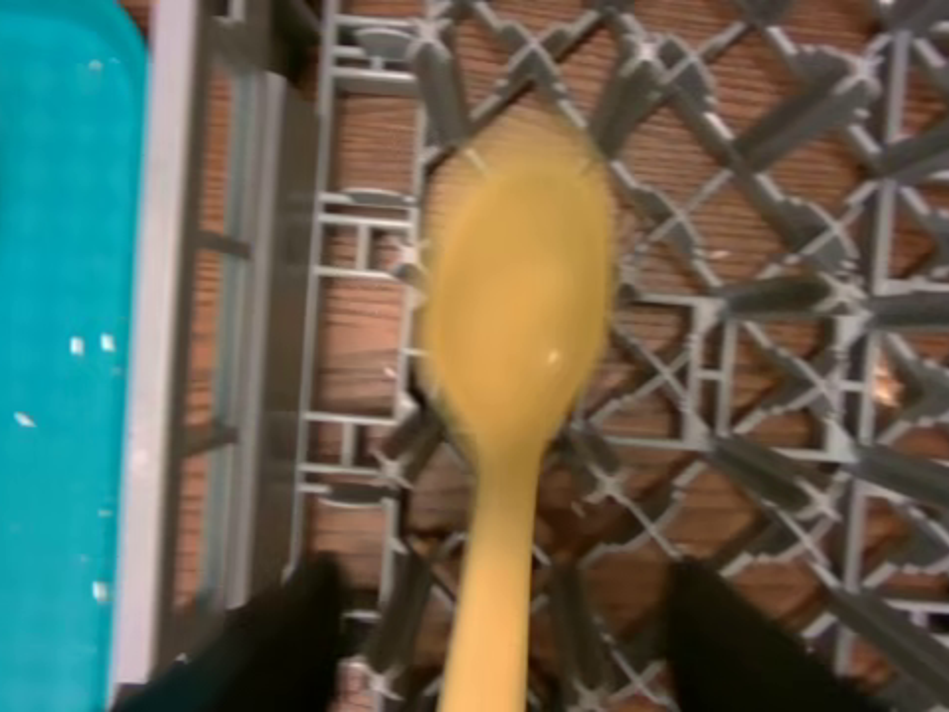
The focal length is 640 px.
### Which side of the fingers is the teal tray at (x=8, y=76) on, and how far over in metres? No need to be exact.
left: 0.19

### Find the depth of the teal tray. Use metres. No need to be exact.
0.24

